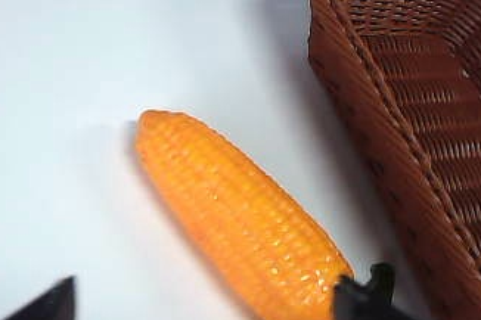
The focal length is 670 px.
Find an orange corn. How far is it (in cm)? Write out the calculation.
Location: (281, 263)
Endpoints: (205, 254), (276, 183)
Size in pixels = sqrt((276 - 205)^2 + (254 - 183)^2) = 100 px
Real size ≈ 4.7 cm
Depth = focal length * real size / size in pixels = 670 * 4.7 / 100 = 31.5 cm
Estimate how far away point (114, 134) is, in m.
0.358
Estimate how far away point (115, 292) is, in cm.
30.9
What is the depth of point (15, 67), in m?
0.357
